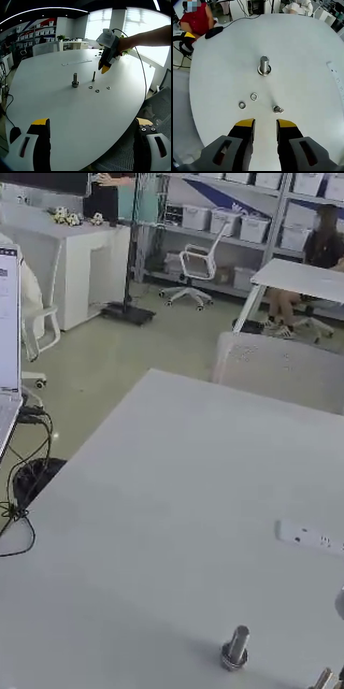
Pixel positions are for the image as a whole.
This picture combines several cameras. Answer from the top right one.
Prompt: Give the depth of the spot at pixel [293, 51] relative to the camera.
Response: ~9.6in

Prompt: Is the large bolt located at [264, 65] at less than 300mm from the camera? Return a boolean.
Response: True

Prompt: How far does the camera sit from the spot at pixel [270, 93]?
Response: ~8.2in

